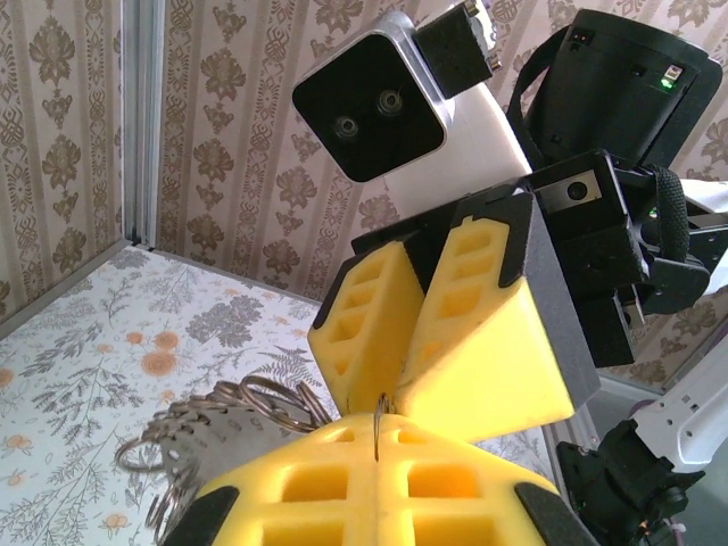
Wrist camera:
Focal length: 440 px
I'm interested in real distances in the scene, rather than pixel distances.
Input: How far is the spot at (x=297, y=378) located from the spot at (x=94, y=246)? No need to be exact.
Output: 40 cm.
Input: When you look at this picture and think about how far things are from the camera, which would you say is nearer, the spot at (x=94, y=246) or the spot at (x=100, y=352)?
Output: The spot at (x=100, y=352).
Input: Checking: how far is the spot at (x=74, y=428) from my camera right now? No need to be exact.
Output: 45 cm.
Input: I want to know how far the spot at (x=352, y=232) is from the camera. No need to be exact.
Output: 75 cm.
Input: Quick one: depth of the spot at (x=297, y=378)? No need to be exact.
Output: 60 cm.
